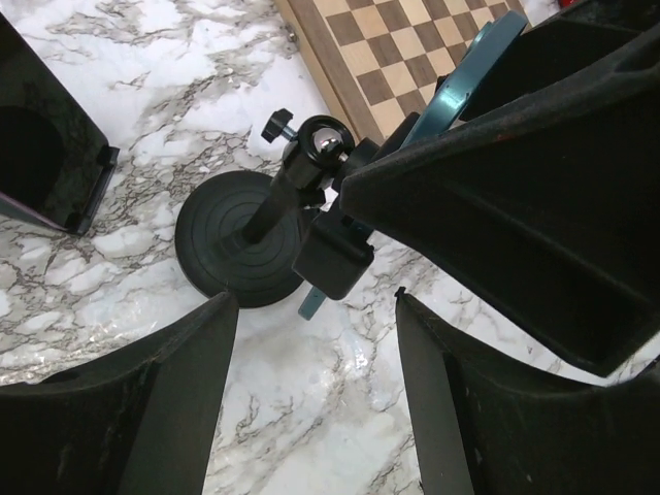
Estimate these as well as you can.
Question: which is deeper the point at [152, 401] or the point at [263, 430]
Answer: The point at [263, 430]

Question: Estimate the camera's range to the point at [89, 97]. Give it in millimetres.
Answer: Approx. 307 millimetres

Question: Along the viewing direction, how far away is the point at [137, 235], in millimetres?
Answer: Approx. 304 millimetres

Question: I wonder if the point at [147, 359] is further away from the camera than the point at [284, 164].
Answer: No

